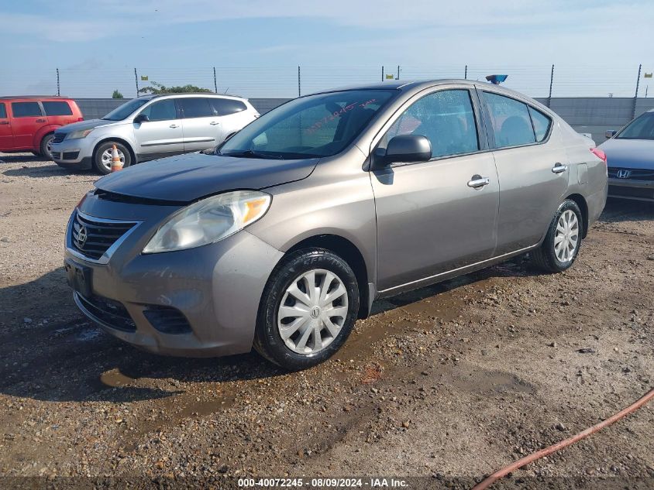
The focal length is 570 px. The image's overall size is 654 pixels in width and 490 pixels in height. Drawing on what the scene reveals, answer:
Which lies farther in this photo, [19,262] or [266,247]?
[19,262]

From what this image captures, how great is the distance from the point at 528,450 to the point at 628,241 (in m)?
4.85

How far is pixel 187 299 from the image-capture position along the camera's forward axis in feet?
9.57

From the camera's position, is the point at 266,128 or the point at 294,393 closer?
the point at 294,393

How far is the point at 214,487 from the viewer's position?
7.82ft

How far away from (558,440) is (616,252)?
13.3 feet

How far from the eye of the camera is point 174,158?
418cm

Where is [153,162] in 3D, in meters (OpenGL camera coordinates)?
(-1.24, 0.59, -4.06)

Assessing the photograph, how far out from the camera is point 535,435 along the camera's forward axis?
2735 millimetres

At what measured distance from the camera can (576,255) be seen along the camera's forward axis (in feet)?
18.0

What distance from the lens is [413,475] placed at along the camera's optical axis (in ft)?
8.07

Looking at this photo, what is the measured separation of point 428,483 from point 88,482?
1442 mm

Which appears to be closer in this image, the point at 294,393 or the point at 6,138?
the point at 294,393

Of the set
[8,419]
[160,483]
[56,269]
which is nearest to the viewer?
[160,483]

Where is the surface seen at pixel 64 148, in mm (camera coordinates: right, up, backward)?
(-5624, 2077, -12168)

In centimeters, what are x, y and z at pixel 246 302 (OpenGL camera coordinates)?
(-43, -30, -301)

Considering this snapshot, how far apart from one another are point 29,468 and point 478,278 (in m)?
3.89

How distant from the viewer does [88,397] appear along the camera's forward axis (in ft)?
10.2

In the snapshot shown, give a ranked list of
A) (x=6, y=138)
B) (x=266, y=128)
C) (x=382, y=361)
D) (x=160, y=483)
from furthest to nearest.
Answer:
(x=6, y=138) → (x=266, y=128) → (x=382, y=361) → (x=160, y=483)

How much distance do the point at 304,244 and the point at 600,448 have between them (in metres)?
1.82

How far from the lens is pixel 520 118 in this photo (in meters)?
4.84

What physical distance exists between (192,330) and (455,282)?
9.29 feet

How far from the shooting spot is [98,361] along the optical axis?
352cm
